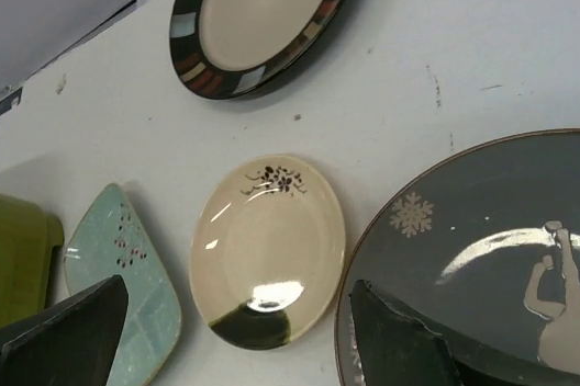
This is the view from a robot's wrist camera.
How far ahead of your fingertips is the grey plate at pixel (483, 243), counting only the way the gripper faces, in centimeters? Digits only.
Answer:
7.1
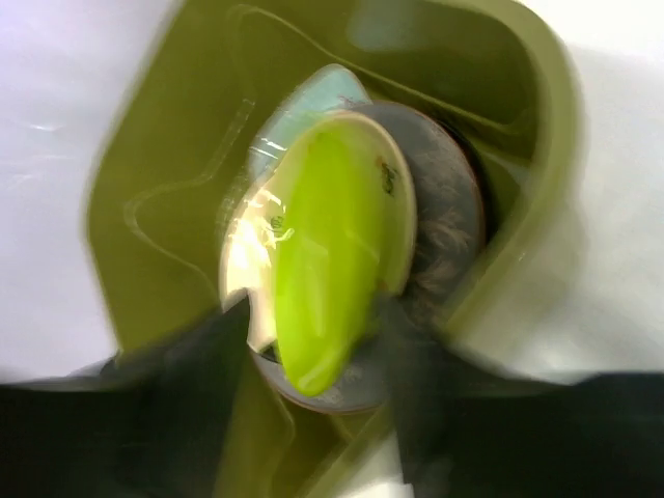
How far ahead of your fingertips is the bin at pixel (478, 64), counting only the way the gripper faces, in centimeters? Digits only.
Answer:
10.8
